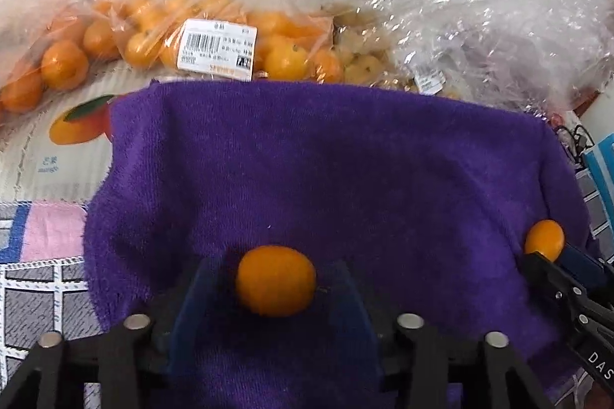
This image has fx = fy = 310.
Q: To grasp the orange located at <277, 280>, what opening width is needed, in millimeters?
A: Around 33 millimeters across.
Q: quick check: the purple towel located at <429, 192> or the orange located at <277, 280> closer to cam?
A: Closer: the orange
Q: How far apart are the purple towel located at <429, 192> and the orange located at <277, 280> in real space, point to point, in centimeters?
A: Around 12.3 centimeters.
